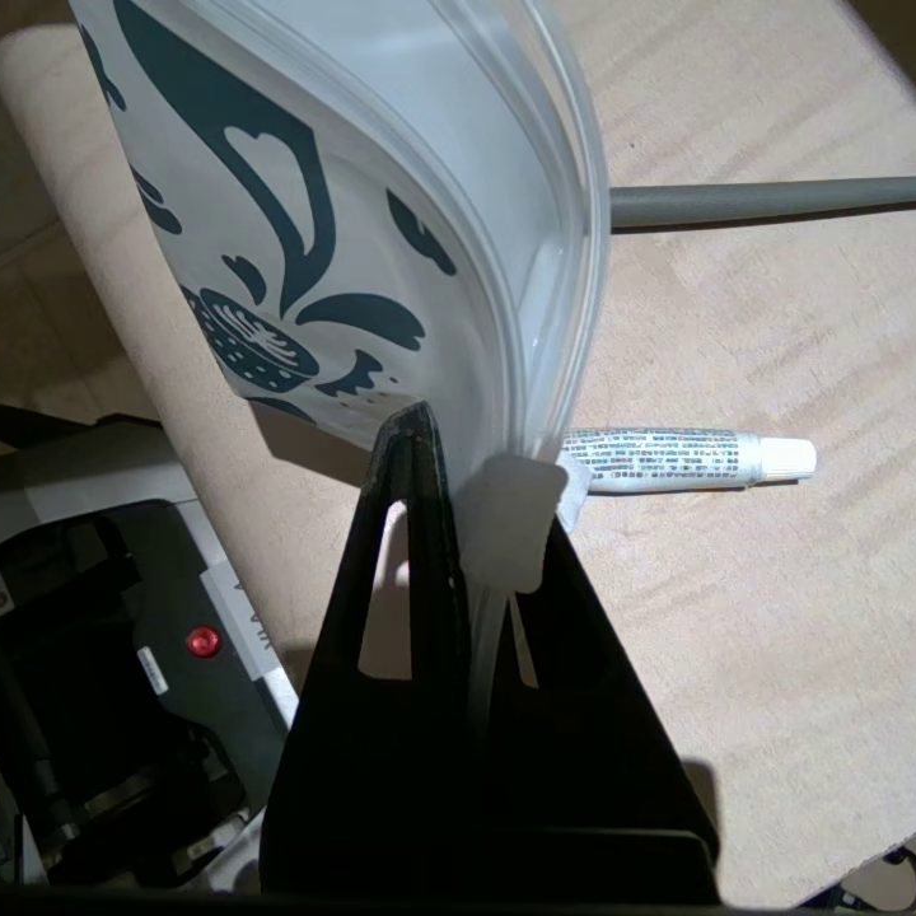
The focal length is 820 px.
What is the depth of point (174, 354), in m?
0.215
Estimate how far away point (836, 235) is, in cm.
20.3
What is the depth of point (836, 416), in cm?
19.4
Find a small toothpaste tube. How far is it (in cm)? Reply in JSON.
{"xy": [676, 461], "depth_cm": 18.7}
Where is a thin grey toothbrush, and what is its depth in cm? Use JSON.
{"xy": [803, 200], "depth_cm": 20.1}
